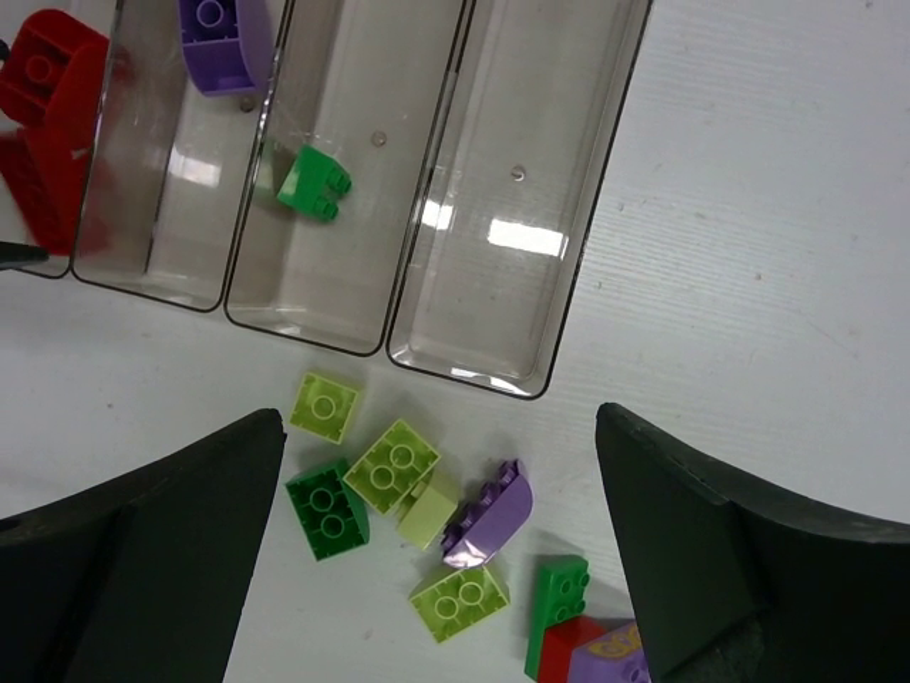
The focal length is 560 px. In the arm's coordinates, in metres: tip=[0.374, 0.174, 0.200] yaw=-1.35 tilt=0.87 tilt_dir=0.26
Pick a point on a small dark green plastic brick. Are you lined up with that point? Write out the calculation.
Small dark green plastic brick: pixel (330, 511)
Going straight down, the gripper lands at: (465, 377)
Error right in the image ≈ -0.076 m
Error up in the image ≈ -0.073 m
Image right, in the arm's axes = (cos(yaw), sin(yaw)) = (cos(-1.35), sin(-1.35)) = (0.219, -0.976)
Image up, in the arm's axes = (-sin(yaw), cos(yaw)) = (0.976, 0.219)
Move = error right × image right + error up × image up = -0.076 × (0.219, -0.976) + (-0.073) × (0.976, 0.219) = (-0.088, 0.058) m
Target = tip + move = (0.374, 0.174) + (-0.088, 0.058) = (0.286, 0.232) m
Distance to move = √((-0.088)² + 0.058²) = 0.105 m
Lined up (within 0.02 m)? 0.105 ≥ 0.02, so no
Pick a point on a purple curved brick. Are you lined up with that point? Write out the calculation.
Purple curved brick: pixel (485, 525)
Going straight down, the gripper lands at: (465, 377)
Error right in the image ≈ 0.011 m
Error up in the image ≈ -0.076 m
Image right, in the arm's axes = (cos(yaw), sin(yaw)) = (cos(-1.35), sin(-1.35)) = (0.219, -0.976)
Image up, in the arm's axes = (-sin(yaw), cos(yaw)) = (0.976, 0.219)
Move = error right × image right + error up × image up = 0.011 × (0.219, -0.976) + (-0.076) × (0.976, 0.219) = (-0.072, -0.027) m
Target = tip + move = (0.374, 0.174) + (-0.072, -0.027) = (0.302, 0.147) m
Distance to move = √((-0.072)² + (-0.027)²) = 0.077 m
Lined up (within 0.02 m)? 0.077 ≥ 0.02, so no
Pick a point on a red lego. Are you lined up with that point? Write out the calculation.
Red lego: pixel (576, 632)
Going straight down, the gripper lands at: (465, 377)
Error right in the image ≈ 0.058 m
Error up in the image ≈ -0.137 m
Image right, in the arm's axes = (cos(yaw), sin(yaw)) = (cos(-1.35), sin(-1.35)) = (0.219, -0.976)
Image up, in the arm's axes = (-sin(yaw), cos(yaw)) = (0.976, 0.219)
Move = error right × image right + error up × image up = 0.058 × (0.219, -0.976) + (-0.137) × (0.976, 0.219) = (-0.121, -0.087) m
Target = tip + move = (0.374, 0.174) + (-0.121, -0.087) = (0.253, 0.087) m
Distance to move = √((-0.121)² + (-0.087)²) = 0.149 m
Lined up (within 0.02 m)? 0.149 ≥ 0.02, so no
